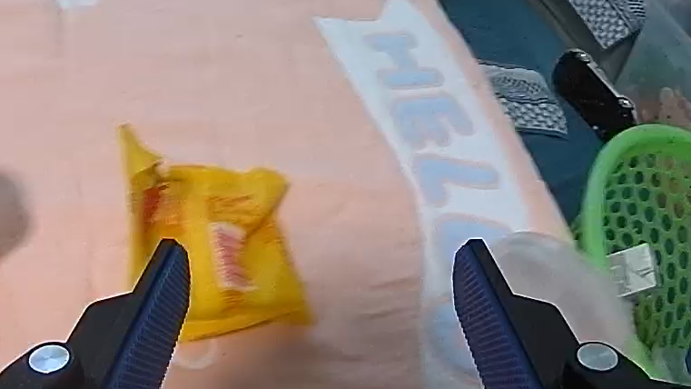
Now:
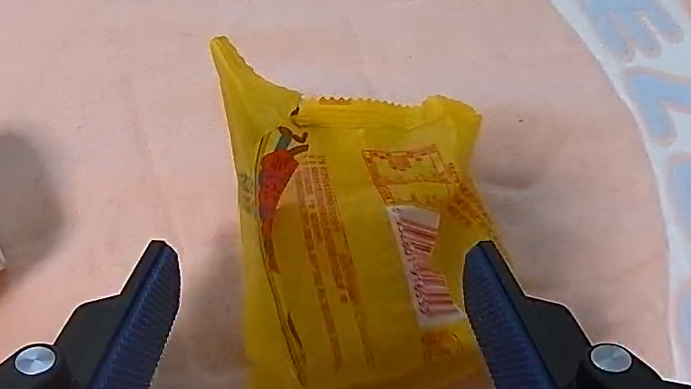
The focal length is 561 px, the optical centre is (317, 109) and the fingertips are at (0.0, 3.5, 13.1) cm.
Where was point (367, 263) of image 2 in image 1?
[199, 255]
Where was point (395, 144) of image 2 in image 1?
[227, 193]
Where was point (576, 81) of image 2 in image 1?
[371, 162]
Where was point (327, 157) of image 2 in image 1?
[183, 197]
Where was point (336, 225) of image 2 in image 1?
[182, 233]
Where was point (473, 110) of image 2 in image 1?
[285, 177]
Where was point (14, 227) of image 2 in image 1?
out of view
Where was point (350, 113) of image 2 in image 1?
[203, 174]
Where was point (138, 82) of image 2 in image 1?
[76, 149]
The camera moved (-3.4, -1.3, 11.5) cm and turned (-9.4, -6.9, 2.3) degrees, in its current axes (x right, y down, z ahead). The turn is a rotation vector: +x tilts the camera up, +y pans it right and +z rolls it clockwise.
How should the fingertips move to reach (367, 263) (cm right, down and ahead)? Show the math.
Match in image 1: (199, 255)
Lens distortion: small
With the camera's turn undone = (199, 255) rotated by (9.4, 6.9, -2.3) degrees = (274, 161)
Shift in y = 161 - 263 = -102 px
Pixels from centre = 161 - 109 = 52 px
Depth = (focal length × move down - pixels from centre × move ahead) / shift = (561 × (-1.3) - 52 × 11.5) / (-102) = (-729.3 - 598) / (-102) = -1327.3 / (-102) = 13.0 cm
Right of the camera = (x - centre x) × depth / focal length = (367 - 317) × 13.0 / 561 = 1.2 cm
Down from the camera = (y - centre y) × depth / focal length = (263 - 109) × 13.0 / 561 = 3.6 cm
From the fingertips = (right, down, depth) - fingertips = (1.2, 3.6, 13.0) - (0.0, 3.5, 13.1) = (1.2, 0.1, -0.1) cm
Between the fingers? yes
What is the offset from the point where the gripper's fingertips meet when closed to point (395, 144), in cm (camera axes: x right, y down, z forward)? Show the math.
Match in image 1: (227, 193)
Lens distortion: small
With the camera's turn undone = (227, 193) rotated by (9.4, 6.9, -2.3) degrees = (298, 102)
Shift in x = 298 - 395 = -97 px
Pixels from centre = 298 - 317 = -19 px
Depth = (focal length × move right - pixels from centre × move ahead) / shift = (561 × (-3.4) - (-19) × 11.5) / (-97) = (-1907.4 - (-218.5)) / (-97) = -1688.9 / (-97) = 17.4 cm
Right of the camera = (x - centre x) × depth / focal length = (395 - 317) × 17.4 / 561 = 2.4 cm
Down from the camera = (y - centre y) × depth / focal length = (144 - 109) × 17.4 / 561 = 1.1 cm
From the fingertips = (right, down, depth) - fingertips = (2.4, 1.1, 17.4) - (0.0, 3.5, 13.1) = (2.4, -2.4, 4.3) cm
Between the fingers? no
